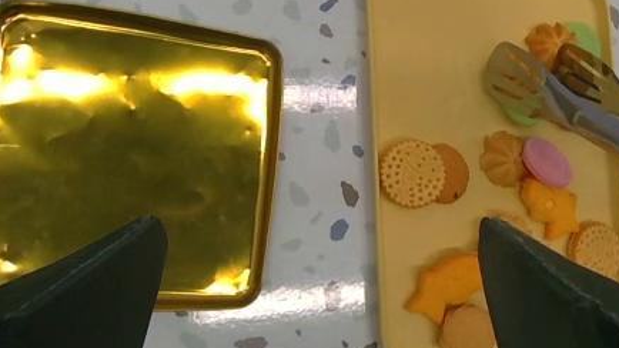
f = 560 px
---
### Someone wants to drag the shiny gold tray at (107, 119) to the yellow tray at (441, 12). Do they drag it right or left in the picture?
right

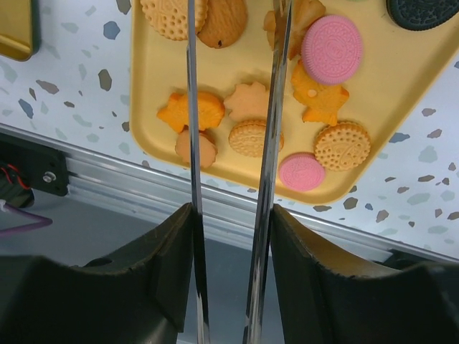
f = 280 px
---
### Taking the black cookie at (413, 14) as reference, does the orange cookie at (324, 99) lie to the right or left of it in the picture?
left

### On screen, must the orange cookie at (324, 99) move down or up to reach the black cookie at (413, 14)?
up

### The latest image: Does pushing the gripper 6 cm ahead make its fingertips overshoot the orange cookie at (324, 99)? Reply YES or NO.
NO

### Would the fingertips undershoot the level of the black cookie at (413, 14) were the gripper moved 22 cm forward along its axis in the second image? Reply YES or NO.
NO

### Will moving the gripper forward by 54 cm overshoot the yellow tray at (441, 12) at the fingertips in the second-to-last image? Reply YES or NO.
YES

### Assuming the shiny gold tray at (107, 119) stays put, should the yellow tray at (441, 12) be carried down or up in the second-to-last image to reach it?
down

